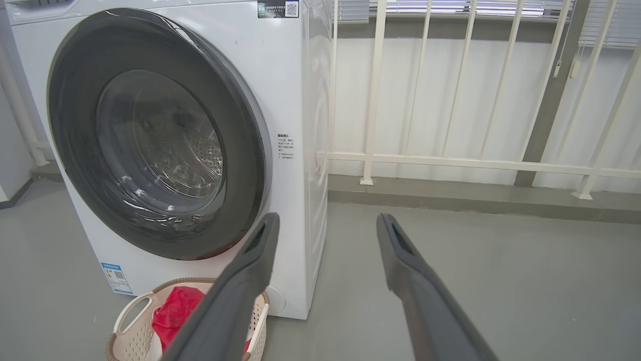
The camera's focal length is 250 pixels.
viewer distance to the white railing seen at column 451, row 101 = 127.0 cm
far object the surface at column 228, row 174 vs the surface at column 58, row 344 = the surface at column 58, row 344
the surface at column 148, row 256 camera depth = 63.9 cm
the surface at column 257, row 91 depth value = 43.2 cm
the surface at column 286, row 156 observed depth = 47.2 cm
farthest of the surface at column 260, row 75 and the surface at column 344, row 133 = the surface at column 344, row 133
3D distance between the surface at column 260, row 75 and the surface at column 58, row 344 = 83.9 cm
